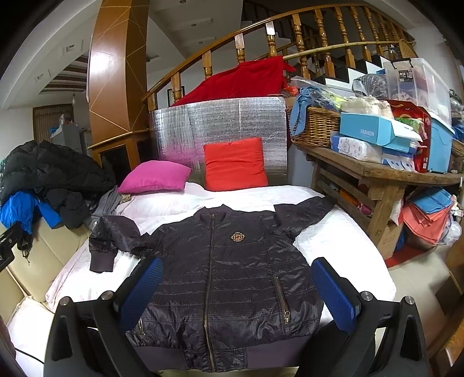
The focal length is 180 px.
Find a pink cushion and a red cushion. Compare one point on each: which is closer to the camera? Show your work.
Pink cushion: at (152, 176), depth ≈ 90.6 cm
Red cushion: at (235, 164), depth ≈ 120.0 cm
Depths: 90.6 < 120.0
Closer to the camera: pink cushion
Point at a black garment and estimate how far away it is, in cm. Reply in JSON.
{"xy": [235, 300], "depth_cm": 37.9}
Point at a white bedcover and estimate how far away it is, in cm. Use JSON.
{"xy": [337, 238], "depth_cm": 57.7}
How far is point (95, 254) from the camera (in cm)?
49.8
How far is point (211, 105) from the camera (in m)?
1.15
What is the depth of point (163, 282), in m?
0.44
